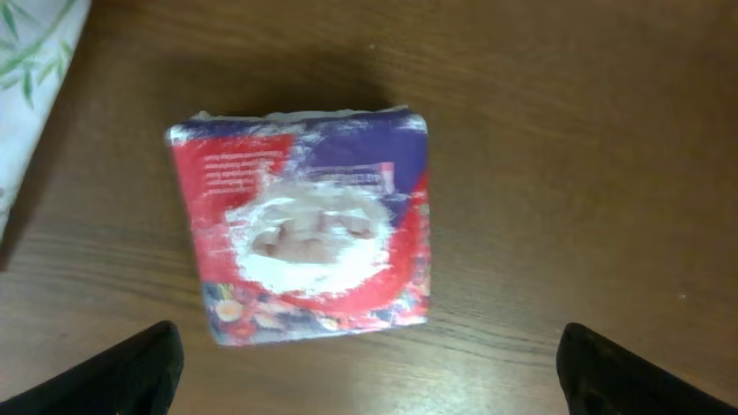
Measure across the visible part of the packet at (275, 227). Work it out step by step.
Physical size ≈ 10.6 cm
Edge pixels: (192, 230), (428, 223)
Size in pixels = sqrt((428 - 192)^2 + (230 - 223)^2) = 236 px
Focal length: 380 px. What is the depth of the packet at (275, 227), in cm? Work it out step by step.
Distance from the camera = focal length * physical size / size in pixels = 380 * 10.6 / 236 = 17.1 cm
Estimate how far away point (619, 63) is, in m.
0.269
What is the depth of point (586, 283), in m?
0.295
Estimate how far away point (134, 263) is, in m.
0.242
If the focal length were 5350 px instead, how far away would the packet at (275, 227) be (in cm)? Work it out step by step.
Distance from the camera = focal length * physical size / size in pixels = 5350 * 10.6 / 236 = 240.3 cm
